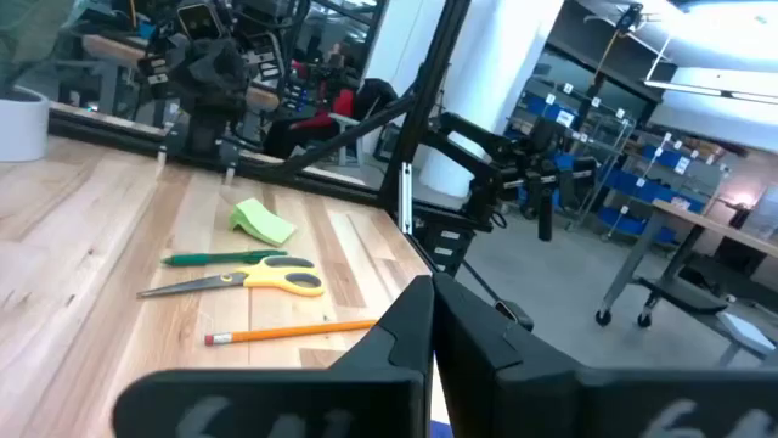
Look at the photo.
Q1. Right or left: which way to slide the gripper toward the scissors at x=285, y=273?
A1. Left.

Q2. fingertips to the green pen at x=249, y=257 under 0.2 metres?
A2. No.

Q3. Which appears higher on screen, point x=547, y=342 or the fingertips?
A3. The fingertips.

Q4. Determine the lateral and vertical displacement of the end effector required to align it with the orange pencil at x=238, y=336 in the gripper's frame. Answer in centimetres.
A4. 14.4 centimetres to the left / 15.3 centimetres down.

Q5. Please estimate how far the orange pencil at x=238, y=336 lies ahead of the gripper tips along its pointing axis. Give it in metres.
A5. 0.189 metres.

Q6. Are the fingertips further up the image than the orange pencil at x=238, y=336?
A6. Yes.

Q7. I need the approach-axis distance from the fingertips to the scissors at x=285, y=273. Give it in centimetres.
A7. 31.7 centimetres.

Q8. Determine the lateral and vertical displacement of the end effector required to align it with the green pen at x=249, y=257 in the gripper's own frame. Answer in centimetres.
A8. 18.0 centimetres to the left / 14.1 centimetres down.

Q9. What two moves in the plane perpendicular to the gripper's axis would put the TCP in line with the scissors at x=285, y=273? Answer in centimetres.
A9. 13.8 centimetres to the left / 15.7 centimetres down.

